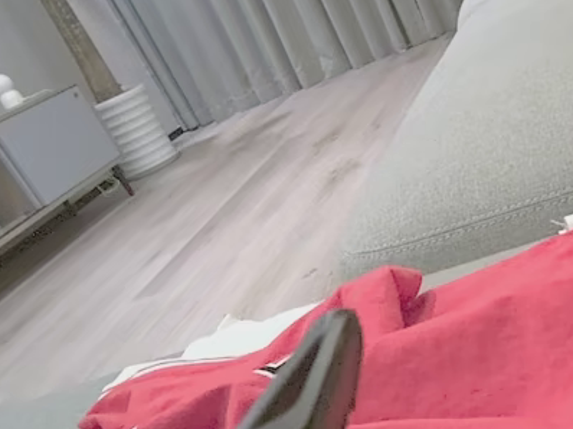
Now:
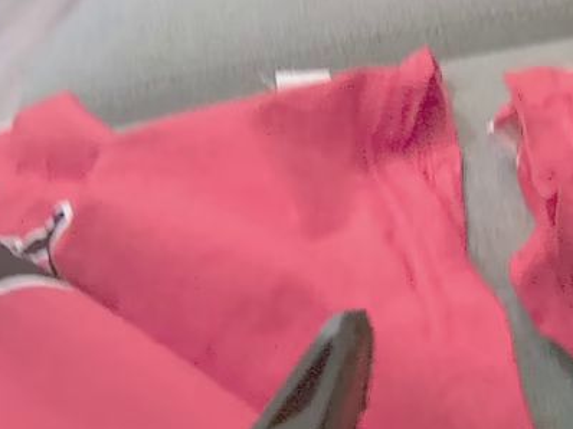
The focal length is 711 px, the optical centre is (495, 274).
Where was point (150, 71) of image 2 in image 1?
[446, 222]
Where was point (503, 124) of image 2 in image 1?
out of view
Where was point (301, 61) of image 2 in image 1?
out of view
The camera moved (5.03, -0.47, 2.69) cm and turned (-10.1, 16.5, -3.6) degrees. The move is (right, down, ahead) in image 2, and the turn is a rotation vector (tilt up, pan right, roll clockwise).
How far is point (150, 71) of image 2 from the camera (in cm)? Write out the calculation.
In image 1: (446, 222)
Lens distortion: small
Corrected for the turn = (446, 222) rotated by (10.1, -16.5, 3.6) degrees = (233, 74)
Disparity in x = 233 - 150 = 83 px
Pixels from centre = 233 - 495 = -262 px
Depth = (focal length × move right - pixels from centre × move ahead) / disparity = (711 × 5.03 - (-262) × 2.69) / 83 = (3576.33 - (-704.78)) / 83 = 4281.11 / 83 = 51.6 cm
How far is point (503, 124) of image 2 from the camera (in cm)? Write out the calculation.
In image 1: out of view, so can't triangulate
Estimated depth ≈ 25.3 cm
